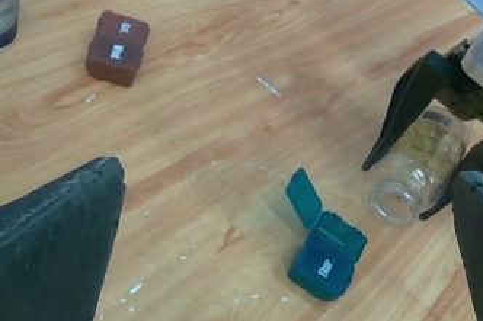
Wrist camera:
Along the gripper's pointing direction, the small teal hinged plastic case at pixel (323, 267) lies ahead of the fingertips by 0.084 m.
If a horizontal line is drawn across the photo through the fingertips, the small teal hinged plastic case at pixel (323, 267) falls below it.
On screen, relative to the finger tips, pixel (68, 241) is lower.
